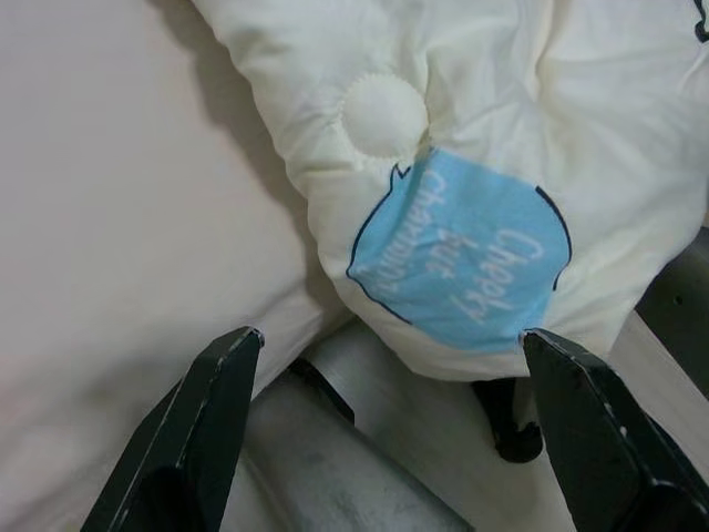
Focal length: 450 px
1. Tell me the distance from the viewpoint to the spot at pixel [527, 183]. I need it in centimeters. Digits only.
17.0
2. how far away is the spot at pixel [215, 213] from the camera in this shot
I need it in centimeters. Digits only.
21.3
3. nearer the camera? the spot at pixel [222, 456] or the spot at pixel [130, 318]
spot at pixel [222, 456]
4. Need the farther of the spot at pixel [206, 141] and the spot at pixel [12, 441] from the camera.
spot at pixel [206, 141]
5. how far away is the spot at pixel [413, 333] from the camera in this shot
I need it in centimeters. Digits only.
21.5
